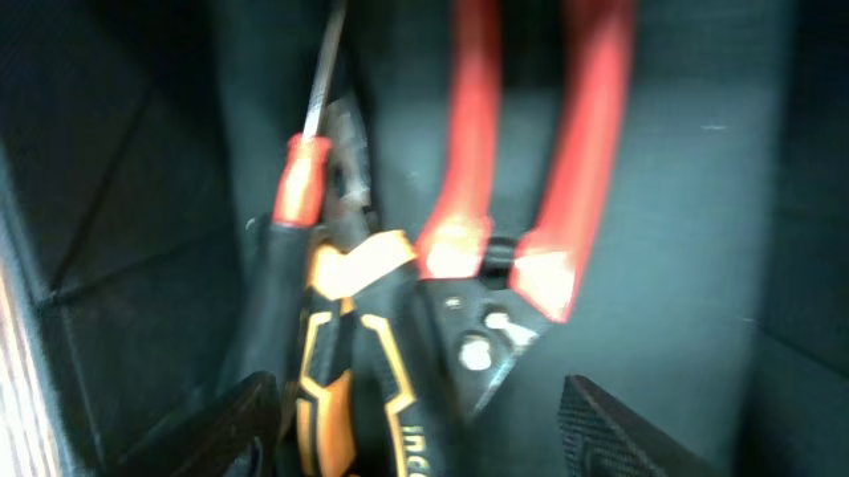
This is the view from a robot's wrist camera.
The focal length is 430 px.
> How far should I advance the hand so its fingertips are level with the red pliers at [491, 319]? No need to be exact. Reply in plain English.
The fingertips would draw level with the red pliers at [491, 319] after a forward move of 4 cm.
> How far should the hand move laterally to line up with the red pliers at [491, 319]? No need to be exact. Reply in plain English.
The horizontal offset in the image from the tool tip to the red pliers at [491, 319] is 2 cm to the right.
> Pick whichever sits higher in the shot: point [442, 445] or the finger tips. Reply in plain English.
The finger tips are higher in the shot.
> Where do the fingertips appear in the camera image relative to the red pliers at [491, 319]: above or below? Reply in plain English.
In the camera image, the fingertips are below the red pliers at [491, 319].
